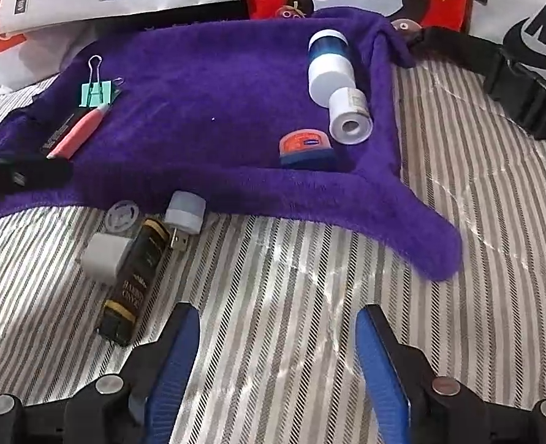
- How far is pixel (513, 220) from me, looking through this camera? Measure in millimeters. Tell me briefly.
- Close to 207 mm.
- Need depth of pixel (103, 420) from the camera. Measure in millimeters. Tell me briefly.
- Roughly 63 mm from the viewpoint.
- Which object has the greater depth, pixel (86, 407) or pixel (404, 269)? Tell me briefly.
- Pixel (404, 269).
